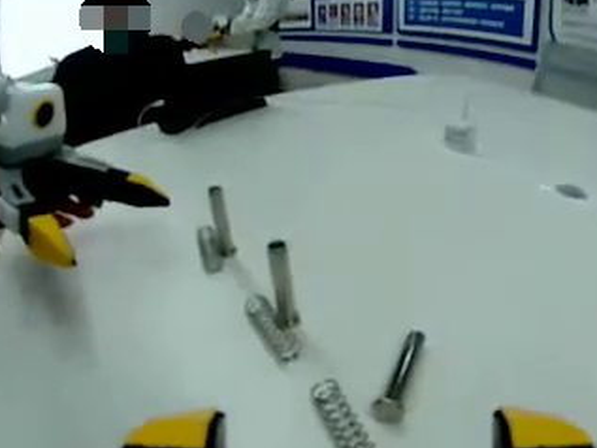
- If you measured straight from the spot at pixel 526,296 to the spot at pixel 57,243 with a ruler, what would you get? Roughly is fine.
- 320 mm
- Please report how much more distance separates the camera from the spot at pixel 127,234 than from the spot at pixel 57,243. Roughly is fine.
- 147 mm
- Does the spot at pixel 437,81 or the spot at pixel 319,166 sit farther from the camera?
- the spot at pixel 437,81
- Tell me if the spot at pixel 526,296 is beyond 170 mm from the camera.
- yes
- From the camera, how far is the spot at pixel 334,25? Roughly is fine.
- 3340 mm
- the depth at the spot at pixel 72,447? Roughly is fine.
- 170 mm
